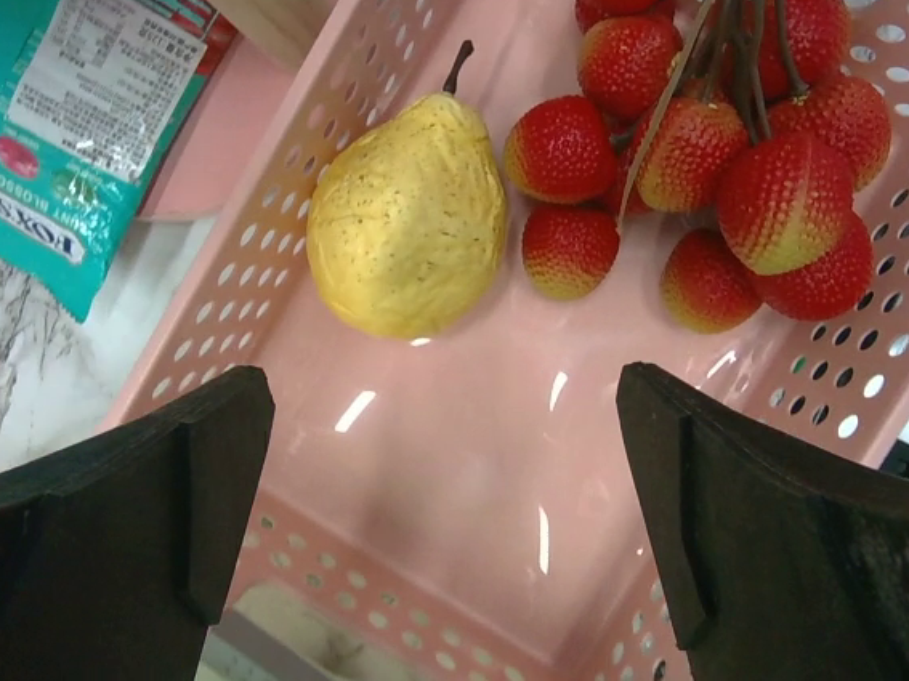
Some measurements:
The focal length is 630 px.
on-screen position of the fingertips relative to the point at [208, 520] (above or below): above
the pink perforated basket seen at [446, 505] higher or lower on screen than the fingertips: lower
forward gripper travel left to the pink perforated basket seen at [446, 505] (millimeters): 26
